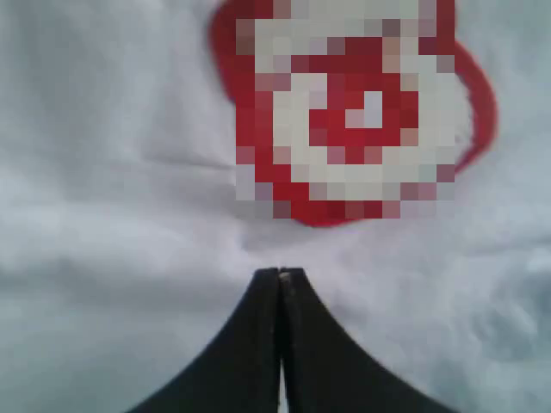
How far back from the lens is the point at x=123, y=308?
(A) 0.152 m
(B) 0.053 m
(C) 0.075 m
(D) 0.107 m

A

Work out how far the point at x=348, y=218 is from the camera's viewpoint.
(A) 0.164 m
(B) 0.110 m

A

Is the point at x=493, y=287 out past 0.35 m from the camera?
(A) Yes
(B) No

B

What is the distance between the point at x=493, y=287 and the point at x=348, y=218, measured point to point?
(A) 0.023 m
(B) 0.105 m
(C) 0.038 m
(D) 0.063 m

D

How far do you reckon the point at x=103, y=371 is from the point at x=364, y=70?
(A) 0.097 m
(B) 0.148 m
(C) 0.225 m
(D) 0.344 m

B

